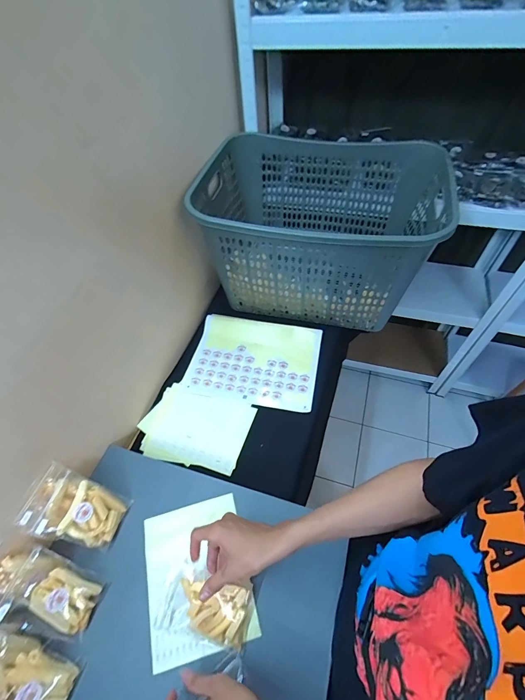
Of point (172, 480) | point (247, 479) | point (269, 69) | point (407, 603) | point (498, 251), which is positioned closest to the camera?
point (407, 603)

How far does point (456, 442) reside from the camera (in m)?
1.53

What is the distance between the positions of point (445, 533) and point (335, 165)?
36.78 inches

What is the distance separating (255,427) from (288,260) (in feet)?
1.27

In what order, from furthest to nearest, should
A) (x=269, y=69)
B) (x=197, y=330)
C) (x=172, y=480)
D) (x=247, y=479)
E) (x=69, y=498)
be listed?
(x=269, y=69), (x=197, y=330), (x=247, y=479), (x=172, y=480), (x=69, y=498)

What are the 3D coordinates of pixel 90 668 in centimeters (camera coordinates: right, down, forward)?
(-25.7, 47.5, 48.3)

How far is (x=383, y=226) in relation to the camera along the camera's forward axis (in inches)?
39.24

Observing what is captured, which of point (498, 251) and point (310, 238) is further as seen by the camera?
point (498, 251)

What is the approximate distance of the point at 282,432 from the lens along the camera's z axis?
0.74 m

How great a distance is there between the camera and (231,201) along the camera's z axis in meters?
0.94

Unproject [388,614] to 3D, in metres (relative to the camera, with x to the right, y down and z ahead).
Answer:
(0.124, 0.262, 0.321)

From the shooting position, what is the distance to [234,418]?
0.77 metres

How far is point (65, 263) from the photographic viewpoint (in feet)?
2.30

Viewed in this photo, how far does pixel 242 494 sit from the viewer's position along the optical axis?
60.1 centimetres

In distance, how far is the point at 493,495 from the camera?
278 millimetres

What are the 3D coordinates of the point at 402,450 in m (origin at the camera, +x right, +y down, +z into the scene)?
(0.656, 0.471, 1.523)

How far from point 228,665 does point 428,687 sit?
1.152ft

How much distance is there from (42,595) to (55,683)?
11.0cm

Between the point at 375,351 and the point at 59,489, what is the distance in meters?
1.87

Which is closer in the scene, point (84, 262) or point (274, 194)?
point (84, 262)

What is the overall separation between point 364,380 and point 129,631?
1.43m

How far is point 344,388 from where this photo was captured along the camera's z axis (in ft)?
5.50

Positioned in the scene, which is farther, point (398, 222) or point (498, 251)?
point (498, 251)
